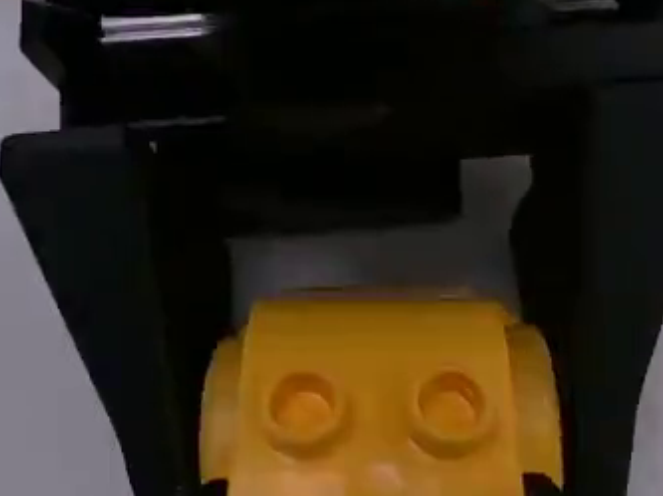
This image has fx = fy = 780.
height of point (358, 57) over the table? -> 6.5 centimeters
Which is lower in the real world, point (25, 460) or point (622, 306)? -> point (25, 460)
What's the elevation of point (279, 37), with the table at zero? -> 6.7 centimeters
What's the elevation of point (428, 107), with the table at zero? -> 5.7 centimeters
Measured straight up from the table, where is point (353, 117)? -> 5.6 centimeters
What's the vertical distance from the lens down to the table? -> 14.2 centimeters
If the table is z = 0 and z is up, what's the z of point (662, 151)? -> 5.7 centimeters
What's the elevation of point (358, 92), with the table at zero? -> 6.0 centimeters
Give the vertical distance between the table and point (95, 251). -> 5.4 centimeters
